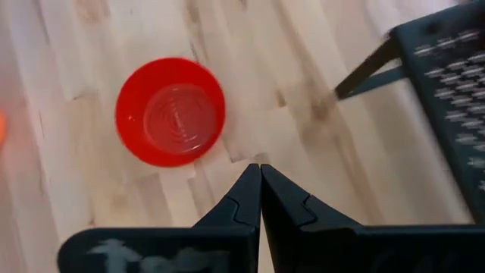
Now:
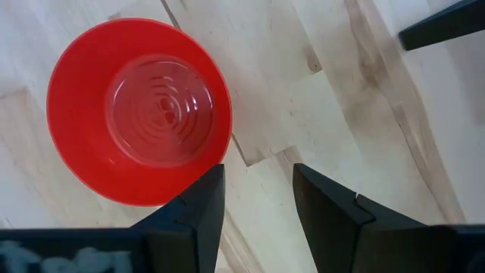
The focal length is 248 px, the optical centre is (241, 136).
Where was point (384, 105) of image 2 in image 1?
[326, 133]
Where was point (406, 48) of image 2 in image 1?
[339, 98]
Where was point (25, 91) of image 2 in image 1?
[96, 94]
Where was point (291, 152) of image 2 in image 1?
[263, 156]
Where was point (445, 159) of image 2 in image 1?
[368, 175]
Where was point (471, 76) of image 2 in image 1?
[380, 121]
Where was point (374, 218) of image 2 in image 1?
on the gripper
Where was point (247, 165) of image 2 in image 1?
[232, 162]
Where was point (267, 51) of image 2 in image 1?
[253, 91]
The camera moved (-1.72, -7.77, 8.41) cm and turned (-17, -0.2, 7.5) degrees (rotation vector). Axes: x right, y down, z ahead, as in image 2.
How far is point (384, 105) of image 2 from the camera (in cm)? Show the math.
In image 1: (326, 133)
Lens distortion: small
With the camera's turn undone = (326, 133) rotated by (17, 0.2, -7.5) degrees = (326, 45)
Shift in y = 45 - 105 = -60 px
Pixels from centre = 45 - 136 = -91 px
Depth = (focal length * move down - pixels from centre * move ahead) / shift = (248 * (-7.77) - (-91) * 8.41) / (-60) = (-1926.96 - (-765.31)) / (-60) = -1161.65 / (-60) = 19.4 cm
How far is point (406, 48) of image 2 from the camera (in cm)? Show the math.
In image 1: (339, 98)
Lens distortion: small
With the camera's turn undone = (339, 98) rotated by (17, 0.2, -7.5) degrees = (339, 2)
Shift in x = 339 - 406 = -67 px
Pixels from centre = 339 - 241 = 98 px
Depth = (focal length * move right - pixels from centre * move ahead) / shift = (248 * (-1.72) - 98 * 8.41) / (-67) = (-426.56 - 824.18) / (-67) = -1250.74 / (-67) = 18.7 cm
